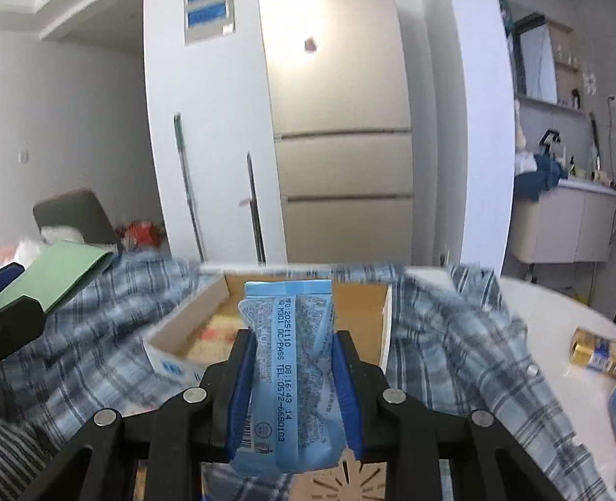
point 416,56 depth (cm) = 134
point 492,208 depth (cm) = 114
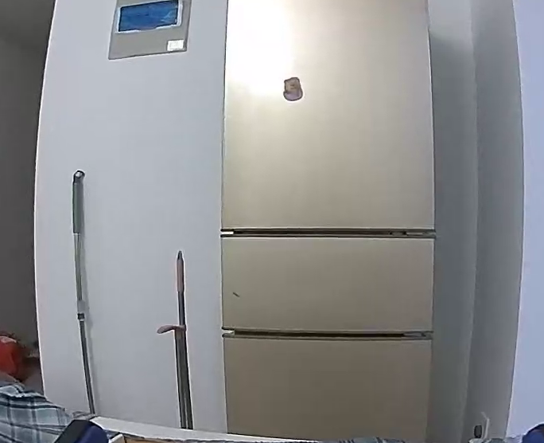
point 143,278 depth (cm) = 178
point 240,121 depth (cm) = 122
